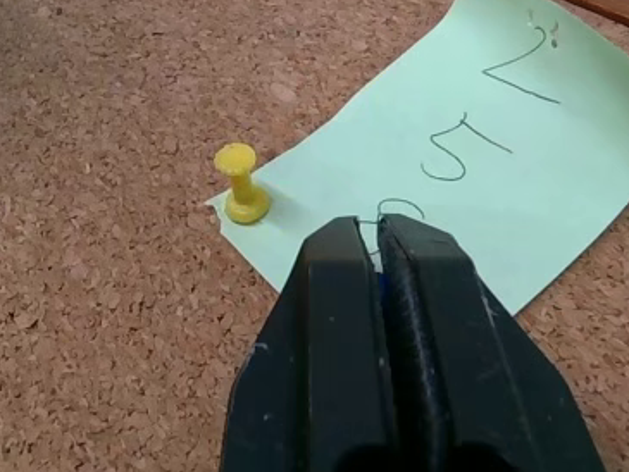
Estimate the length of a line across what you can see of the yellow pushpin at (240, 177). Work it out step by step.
Real size ≈ 1.4 cm
Endpoints: (233, 144), (251, 223)
Apparent size = √((251 - 233)² + (223 - 144)²) = 81 px
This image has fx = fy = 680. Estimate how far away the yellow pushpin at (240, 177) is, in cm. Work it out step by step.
Distance from the camera = focal length × real size / apparent size = 680 × 1.4 / 81 = 11.8 cm
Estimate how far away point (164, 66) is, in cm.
14.5
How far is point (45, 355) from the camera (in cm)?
10.3
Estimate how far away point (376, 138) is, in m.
0.13
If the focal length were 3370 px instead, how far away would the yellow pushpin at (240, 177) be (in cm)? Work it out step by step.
Distance from the camera = focal length × real size / apparent size = 3370 × 1.4 / 81 = 58.2 cm
